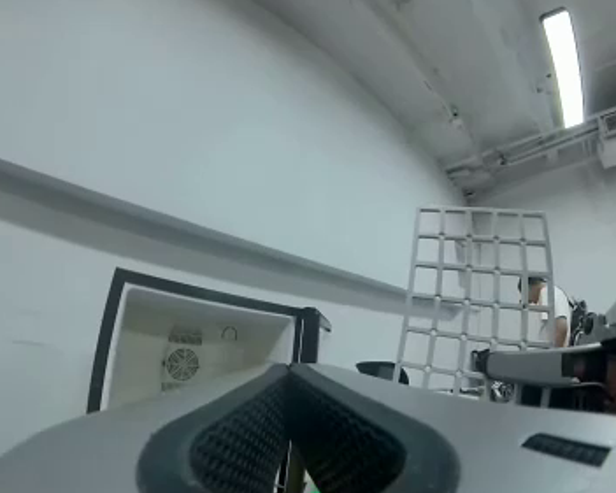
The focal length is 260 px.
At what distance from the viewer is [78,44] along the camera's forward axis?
0.617 meters

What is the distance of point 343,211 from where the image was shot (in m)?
1.393

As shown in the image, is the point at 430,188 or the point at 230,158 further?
the point at 430,188

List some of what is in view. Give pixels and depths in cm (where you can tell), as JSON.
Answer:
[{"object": "fridge", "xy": [197, 341], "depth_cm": 60.6}, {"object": "shelf", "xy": [481, 297]}]

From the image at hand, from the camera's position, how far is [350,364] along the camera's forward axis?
1.358 metres

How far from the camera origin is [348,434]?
0.234 feet

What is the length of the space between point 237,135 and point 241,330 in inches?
31.11

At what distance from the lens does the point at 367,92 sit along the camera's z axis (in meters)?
1.943

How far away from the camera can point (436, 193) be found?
241.5 centimetres

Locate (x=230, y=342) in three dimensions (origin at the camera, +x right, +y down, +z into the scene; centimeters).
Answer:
(-20.3, 25.9, 66.7)

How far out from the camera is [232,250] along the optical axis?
41.05 inches

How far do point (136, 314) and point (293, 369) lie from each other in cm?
53.8

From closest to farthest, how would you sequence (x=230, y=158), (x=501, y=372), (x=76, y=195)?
(x=501, y=372) < (x=76, y=195) < (x=230, y=158)

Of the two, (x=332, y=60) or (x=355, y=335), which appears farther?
(x=332, y=60)

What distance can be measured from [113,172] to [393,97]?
213.7 cm

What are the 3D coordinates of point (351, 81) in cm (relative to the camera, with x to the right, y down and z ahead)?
(35.0, -125.8, 181.2)

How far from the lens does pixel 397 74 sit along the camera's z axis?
5.882ft

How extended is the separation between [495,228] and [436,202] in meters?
2.346
